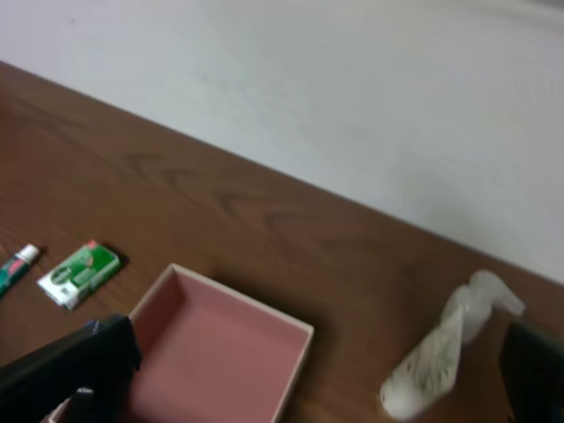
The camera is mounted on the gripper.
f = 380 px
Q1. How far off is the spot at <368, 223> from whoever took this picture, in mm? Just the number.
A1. 637

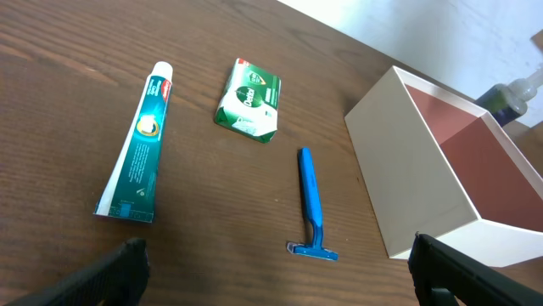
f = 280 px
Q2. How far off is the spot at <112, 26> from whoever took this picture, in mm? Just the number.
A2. 278

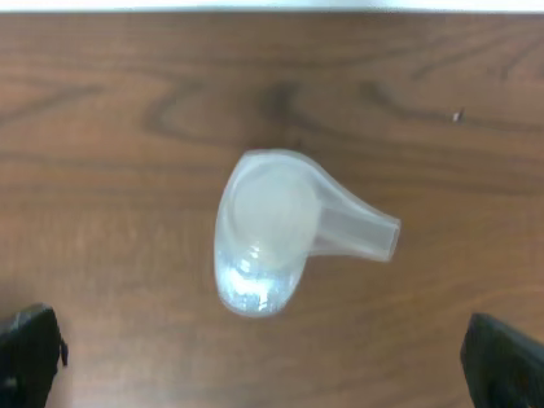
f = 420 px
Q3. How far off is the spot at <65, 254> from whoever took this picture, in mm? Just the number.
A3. 281

